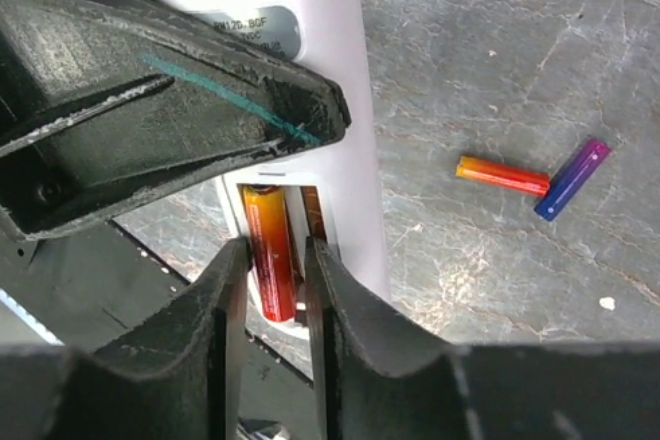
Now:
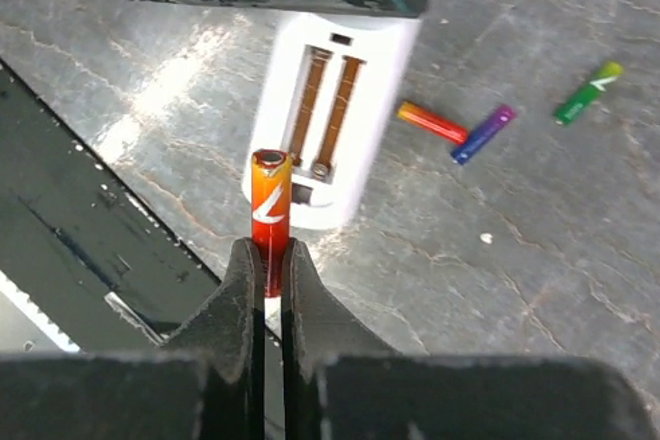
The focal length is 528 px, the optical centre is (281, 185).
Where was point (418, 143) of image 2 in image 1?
[492, 200]
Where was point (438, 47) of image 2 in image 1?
[491, 85]
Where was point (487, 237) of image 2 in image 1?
[608, 302]
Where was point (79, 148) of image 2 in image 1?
[145, 254]
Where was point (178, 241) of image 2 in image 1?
[252, 336]
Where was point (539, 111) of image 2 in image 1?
[647, 136]
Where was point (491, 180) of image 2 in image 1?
[597, 232]
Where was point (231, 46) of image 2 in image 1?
hidden
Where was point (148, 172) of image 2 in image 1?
hidden
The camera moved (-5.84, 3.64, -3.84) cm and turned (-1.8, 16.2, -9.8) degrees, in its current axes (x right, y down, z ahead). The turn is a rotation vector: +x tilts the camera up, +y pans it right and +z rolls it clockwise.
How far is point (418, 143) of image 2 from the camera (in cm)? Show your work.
In image 1: (492, 200)
Lens distortion: small
With the camera's turn undone = (492, 200) rotated by (1.8, -16.2, 9.8) degrees = (329, 204)
Shift in x = 329 - 418 = -89 px
Pixels from centre = 329 - 281 = 48 px
Depth = (focal length * move right - pixels from centre * move ahead) / shift = (528 * (-5.84) - 48 * (-3.84)) / (-89) = (-3083.52 - (-184.32)) / (-89) = -2899.2 / (-89) = 32.6 cm
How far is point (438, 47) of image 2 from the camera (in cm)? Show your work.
In image 1: (491, 85)
Lens distortion: small
With the camera's turn undone = (491, 85) rotated by (1.8, -16.2, 9.8) degrees = (347, 98)
Shift in x = 347 - 438 = -91 px
Pixels from centre = 347 - 281 = 66 px
Depth = (focal length * move right - pixels from centre * move ahead) / shift = (528 * (-5.84) - 66 * (-3.84)) / (-91) = (-3083.52 - (-253.44)) / (-91) = -2830.08 / (-91) = 31.1 cm
